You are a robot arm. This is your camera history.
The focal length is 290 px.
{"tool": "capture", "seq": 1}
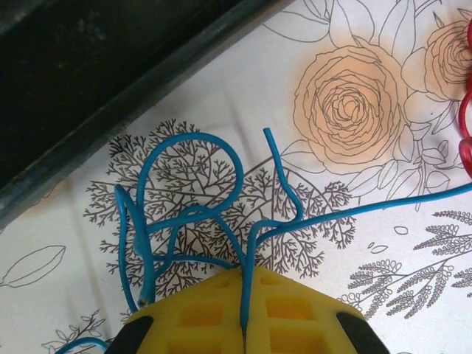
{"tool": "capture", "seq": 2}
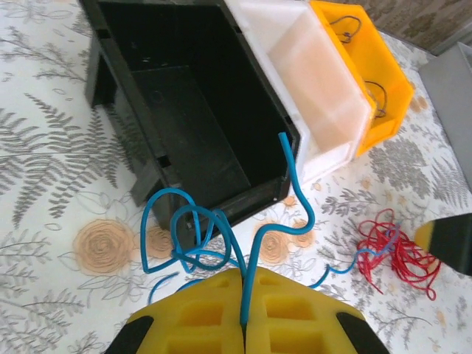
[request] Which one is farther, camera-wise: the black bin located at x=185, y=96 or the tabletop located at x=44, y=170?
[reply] the black bin
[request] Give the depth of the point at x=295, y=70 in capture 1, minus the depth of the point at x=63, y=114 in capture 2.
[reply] -13.5 centimeters
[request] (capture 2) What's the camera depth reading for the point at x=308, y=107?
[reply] 35.0 centimeters
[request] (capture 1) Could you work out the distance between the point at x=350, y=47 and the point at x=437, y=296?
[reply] 9.4 centimeters
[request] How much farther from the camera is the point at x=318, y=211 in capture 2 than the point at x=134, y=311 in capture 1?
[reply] 23.3 centimeters
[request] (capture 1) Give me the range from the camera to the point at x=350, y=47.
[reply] 9.1 centimeters
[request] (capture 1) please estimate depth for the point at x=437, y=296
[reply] 10.4 centimeters
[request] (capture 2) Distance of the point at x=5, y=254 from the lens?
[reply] 17.8 centimeters
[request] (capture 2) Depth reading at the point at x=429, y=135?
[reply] 52.7 centimeters
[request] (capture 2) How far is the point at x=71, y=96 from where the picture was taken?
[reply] 23.2 centimeters
